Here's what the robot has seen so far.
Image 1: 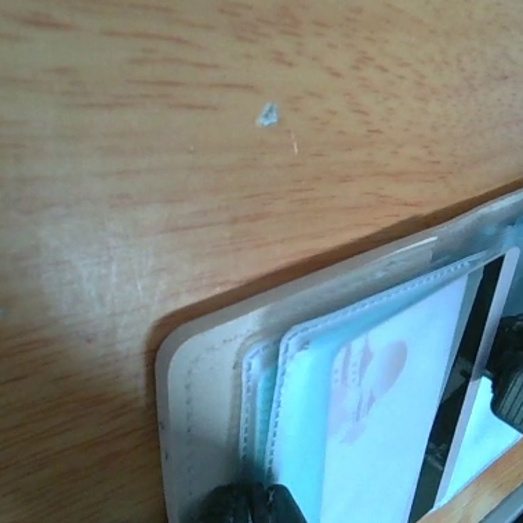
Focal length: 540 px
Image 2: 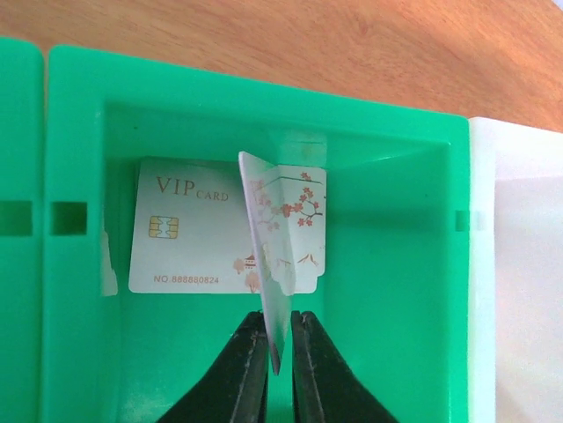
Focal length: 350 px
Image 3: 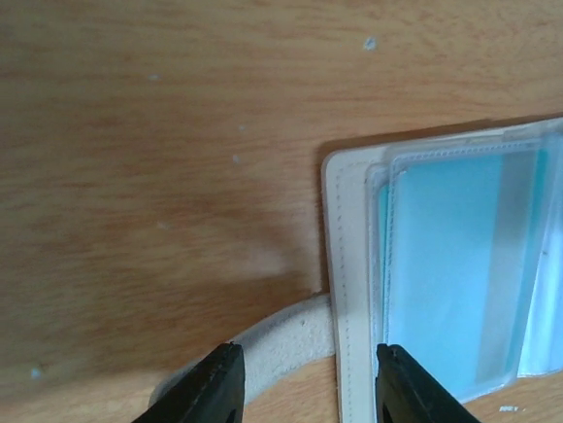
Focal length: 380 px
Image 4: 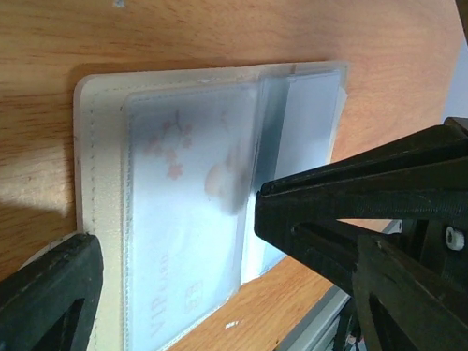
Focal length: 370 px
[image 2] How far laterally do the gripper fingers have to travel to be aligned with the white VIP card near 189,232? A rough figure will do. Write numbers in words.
Left by four centimetres
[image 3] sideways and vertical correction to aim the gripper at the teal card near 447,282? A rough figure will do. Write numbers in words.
Right by four centimetres and up by zero centimetres
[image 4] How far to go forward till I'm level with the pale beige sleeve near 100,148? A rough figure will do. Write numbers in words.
One centimetre
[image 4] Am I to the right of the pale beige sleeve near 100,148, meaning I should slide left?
Yes
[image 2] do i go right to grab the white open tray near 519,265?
Yes
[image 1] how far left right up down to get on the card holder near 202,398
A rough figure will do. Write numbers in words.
Left by one centimetre and up by three centimetres
